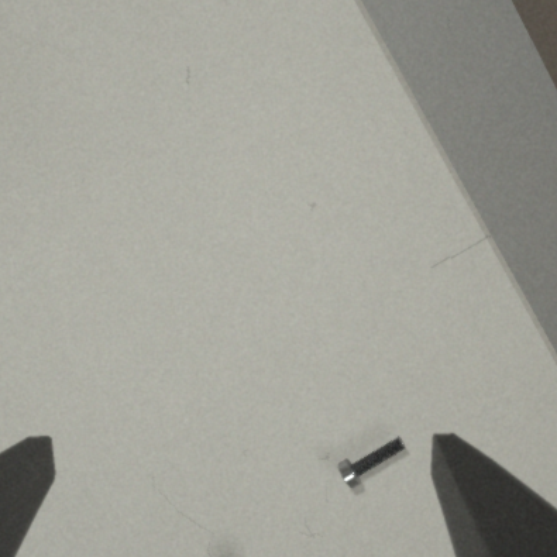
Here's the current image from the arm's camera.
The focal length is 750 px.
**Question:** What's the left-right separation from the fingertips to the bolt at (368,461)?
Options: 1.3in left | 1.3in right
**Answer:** 1.3in right

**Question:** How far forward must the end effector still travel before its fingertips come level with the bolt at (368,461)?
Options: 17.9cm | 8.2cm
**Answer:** 8.2cm

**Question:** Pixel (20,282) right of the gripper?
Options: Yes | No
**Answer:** No

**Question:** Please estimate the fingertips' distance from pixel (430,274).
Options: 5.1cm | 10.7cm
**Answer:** 10.7cm

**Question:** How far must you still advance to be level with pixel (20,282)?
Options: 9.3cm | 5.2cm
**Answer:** 9.3cm

